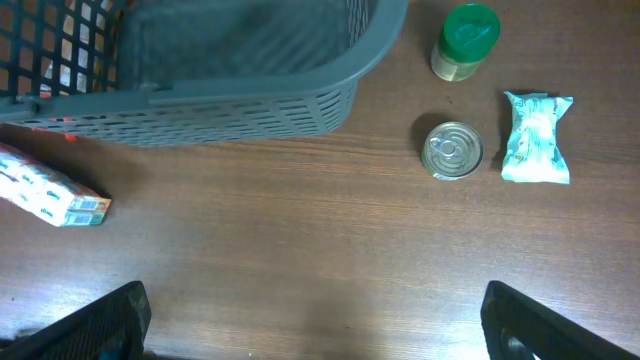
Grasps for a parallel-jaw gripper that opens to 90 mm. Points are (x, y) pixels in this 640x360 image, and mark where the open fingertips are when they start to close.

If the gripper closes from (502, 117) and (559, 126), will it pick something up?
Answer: Yes

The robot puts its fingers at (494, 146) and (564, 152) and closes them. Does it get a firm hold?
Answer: Yes

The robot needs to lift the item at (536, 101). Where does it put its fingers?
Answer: [[498, 139], [556, 135]]

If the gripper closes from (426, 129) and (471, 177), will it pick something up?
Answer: Yes

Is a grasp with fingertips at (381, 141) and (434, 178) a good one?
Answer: No

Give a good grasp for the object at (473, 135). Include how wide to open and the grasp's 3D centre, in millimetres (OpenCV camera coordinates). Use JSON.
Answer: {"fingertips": [[427, 129], [469, 179]], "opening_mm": 90, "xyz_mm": [183, -35, 452]}

